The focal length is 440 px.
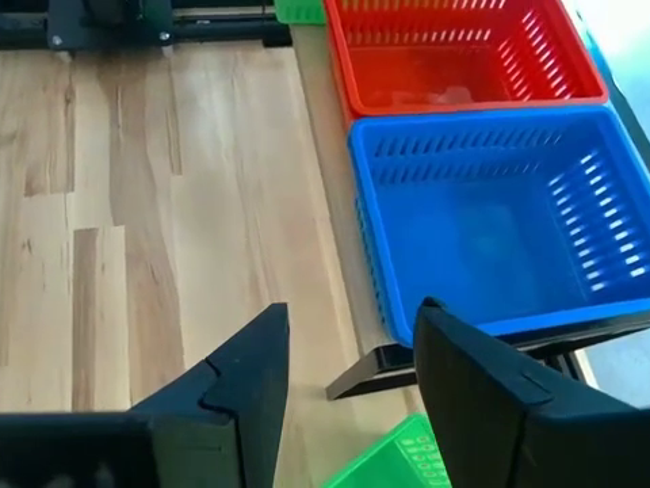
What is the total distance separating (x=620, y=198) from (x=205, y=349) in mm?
321

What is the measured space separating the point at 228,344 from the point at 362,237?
0.639ft

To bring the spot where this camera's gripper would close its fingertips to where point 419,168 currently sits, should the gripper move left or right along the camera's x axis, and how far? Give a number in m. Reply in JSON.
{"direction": "right", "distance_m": 0.055}

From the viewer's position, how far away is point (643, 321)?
0.828ft

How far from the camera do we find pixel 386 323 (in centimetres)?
22.9

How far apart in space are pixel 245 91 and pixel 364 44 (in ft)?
0.562

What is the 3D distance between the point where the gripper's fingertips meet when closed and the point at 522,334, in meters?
0.157

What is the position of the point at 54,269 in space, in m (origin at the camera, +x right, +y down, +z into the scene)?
(-0.239, 0.022, 0.380)

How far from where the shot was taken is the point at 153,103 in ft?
1.523

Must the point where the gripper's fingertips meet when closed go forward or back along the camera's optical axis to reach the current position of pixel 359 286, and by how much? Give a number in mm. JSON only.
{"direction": "forward", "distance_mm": 149}

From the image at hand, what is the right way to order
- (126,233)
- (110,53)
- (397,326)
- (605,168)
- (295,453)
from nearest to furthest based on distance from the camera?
(397,326), (605,168), (295,453), (126,233), (110,53)

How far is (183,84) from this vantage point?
48.0cm

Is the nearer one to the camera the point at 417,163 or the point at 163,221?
the point at 417,163

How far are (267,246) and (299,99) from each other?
185 mm

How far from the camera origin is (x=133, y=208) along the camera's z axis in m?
0.414

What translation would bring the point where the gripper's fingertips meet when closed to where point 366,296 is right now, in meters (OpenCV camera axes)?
(0.015, 0.011, 0.145)

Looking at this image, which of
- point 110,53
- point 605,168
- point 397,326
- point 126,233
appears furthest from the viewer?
point 110,53

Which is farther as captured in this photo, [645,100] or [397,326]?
[645,100]

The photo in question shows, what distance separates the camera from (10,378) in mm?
341

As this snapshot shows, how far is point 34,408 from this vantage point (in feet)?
1.101

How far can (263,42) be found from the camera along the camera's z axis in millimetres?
521

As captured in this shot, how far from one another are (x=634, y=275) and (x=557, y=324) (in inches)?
2.58

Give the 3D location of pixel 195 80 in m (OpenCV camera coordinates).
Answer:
(-0.144, -0.182, 0.485)

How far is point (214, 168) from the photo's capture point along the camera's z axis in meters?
0.445

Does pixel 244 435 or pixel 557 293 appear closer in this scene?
pixel 244 435

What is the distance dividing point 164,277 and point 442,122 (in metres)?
0.270

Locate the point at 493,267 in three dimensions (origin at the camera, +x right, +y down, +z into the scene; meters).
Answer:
(0.111, 0.016, 0.292)
